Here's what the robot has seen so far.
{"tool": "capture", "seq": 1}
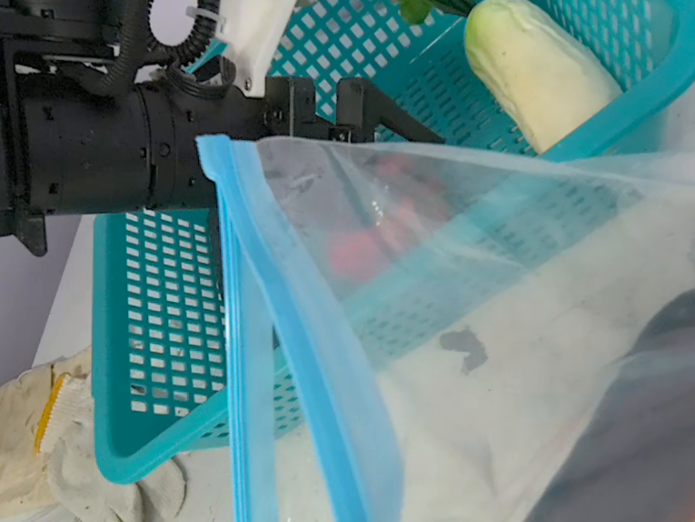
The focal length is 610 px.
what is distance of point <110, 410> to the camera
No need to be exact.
341 millimeters

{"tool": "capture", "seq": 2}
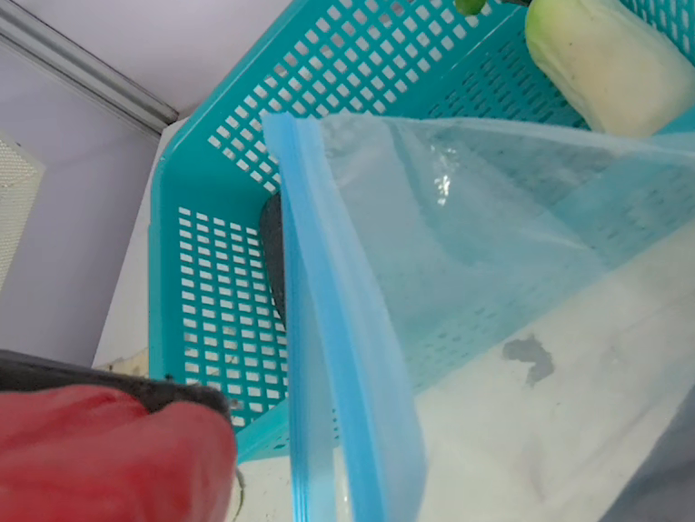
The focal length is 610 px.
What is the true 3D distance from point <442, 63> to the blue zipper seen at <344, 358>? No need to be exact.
378 millimeters

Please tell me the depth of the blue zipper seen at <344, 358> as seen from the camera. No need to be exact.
92 millimeters

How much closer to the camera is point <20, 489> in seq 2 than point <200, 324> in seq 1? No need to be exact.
351 millimeters

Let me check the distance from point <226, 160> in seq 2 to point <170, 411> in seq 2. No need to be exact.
374 millimeters

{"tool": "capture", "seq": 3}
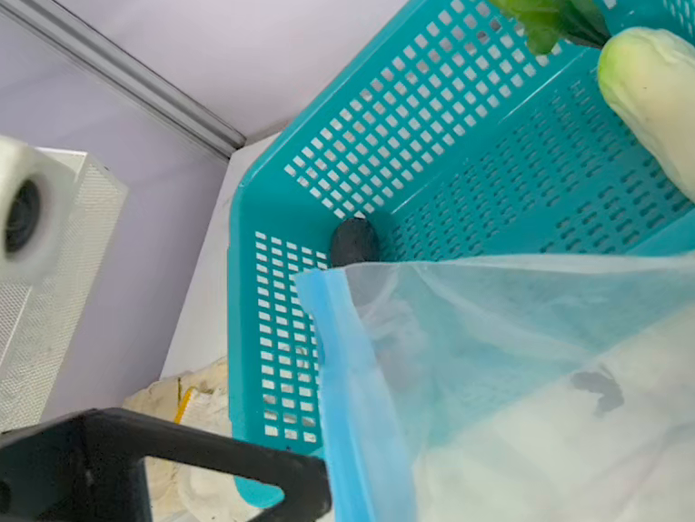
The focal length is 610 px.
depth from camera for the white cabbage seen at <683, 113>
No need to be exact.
301 millimeters

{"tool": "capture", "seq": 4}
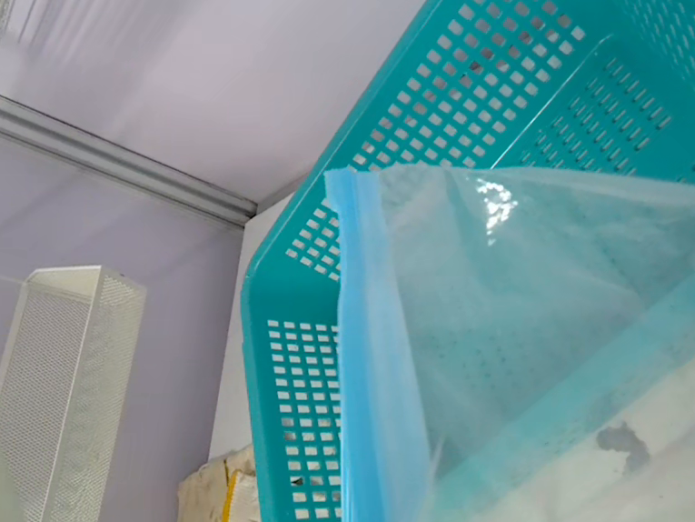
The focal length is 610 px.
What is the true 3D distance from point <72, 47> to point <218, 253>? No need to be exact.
308 millimeters

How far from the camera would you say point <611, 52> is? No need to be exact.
392 millimeters

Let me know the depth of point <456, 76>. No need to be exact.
409 millimeters

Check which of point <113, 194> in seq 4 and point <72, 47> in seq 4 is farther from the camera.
point <113, 194> in seq 4

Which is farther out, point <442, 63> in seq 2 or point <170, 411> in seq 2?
point <442, 63> in seq 2

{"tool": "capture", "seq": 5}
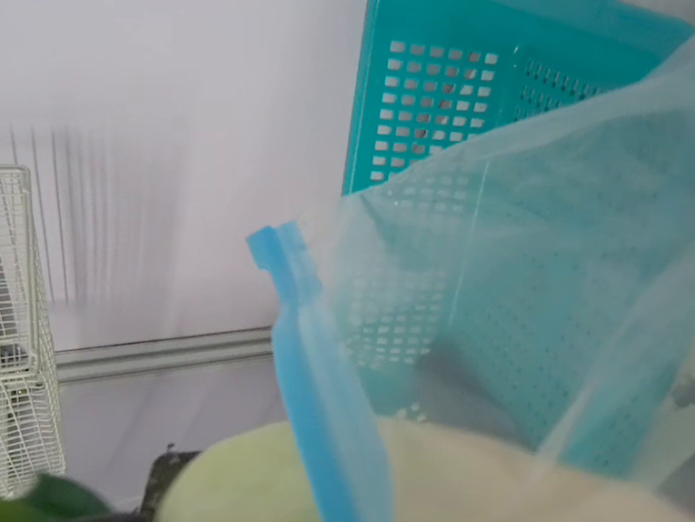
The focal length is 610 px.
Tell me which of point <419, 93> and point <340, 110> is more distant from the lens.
point <340, 110>

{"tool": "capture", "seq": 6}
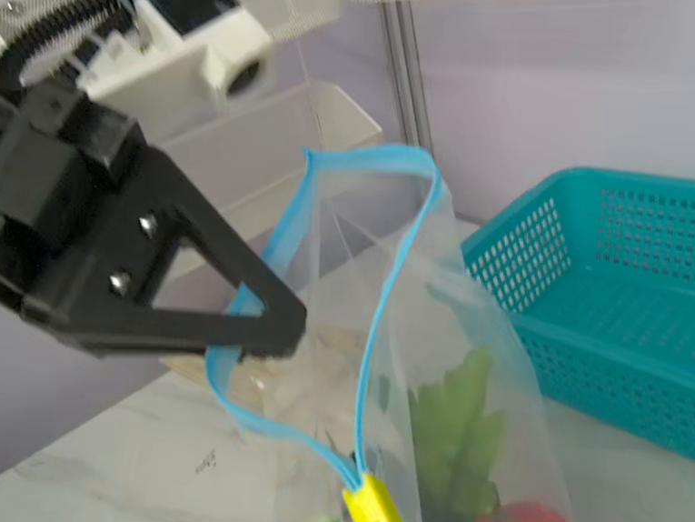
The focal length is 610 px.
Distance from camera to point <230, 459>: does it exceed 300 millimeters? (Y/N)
Y

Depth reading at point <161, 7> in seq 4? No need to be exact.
529 millimeters

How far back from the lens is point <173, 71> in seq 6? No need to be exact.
239 millimeters

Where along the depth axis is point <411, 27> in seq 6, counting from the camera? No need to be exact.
851 millimeters

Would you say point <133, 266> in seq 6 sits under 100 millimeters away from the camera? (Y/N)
N

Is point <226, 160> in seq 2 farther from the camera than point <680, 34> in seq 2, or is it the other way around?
point <226, 160> in seq 2

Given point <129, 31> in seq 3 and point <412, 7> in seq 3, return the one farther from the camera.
point <129, 31> in seq 3

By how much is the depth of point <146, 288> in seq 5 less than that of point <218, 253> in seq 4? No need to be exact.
136 millimeters

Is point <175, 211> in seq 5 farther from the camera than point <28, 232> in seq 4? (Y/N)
N

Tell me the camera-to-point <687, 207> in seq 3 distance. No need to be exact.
331 millimeters

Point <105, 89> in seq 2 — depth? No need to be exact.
753 millimeters

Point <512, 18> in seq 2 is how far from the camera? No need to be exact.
416 millimeters

